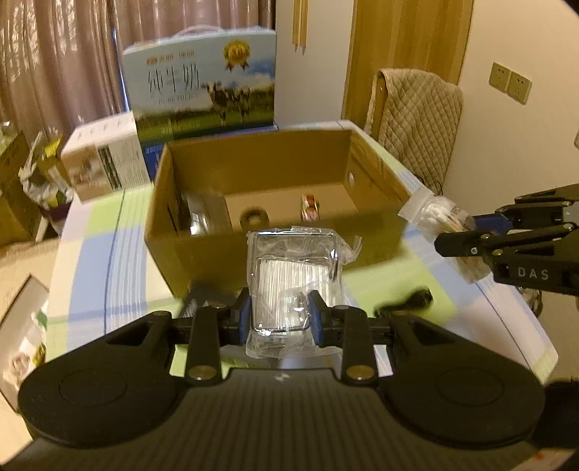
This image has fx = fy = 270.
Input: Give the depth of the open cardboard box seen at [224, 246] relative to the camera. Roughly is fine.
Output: 0.29 metres, roughly.
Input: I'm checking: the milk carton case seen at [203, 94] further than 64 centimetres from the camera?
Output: No.
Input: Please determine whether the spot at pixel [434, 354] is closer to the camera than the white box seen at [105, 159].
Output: Yes.
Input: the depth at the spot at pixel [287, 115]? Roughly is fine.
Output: That's 1.28 metres.
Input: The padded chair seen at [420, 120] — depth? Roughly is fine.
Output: About 0.78 metres.
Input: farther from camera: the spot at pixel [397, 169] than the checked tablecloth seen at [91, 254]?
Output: Yes.
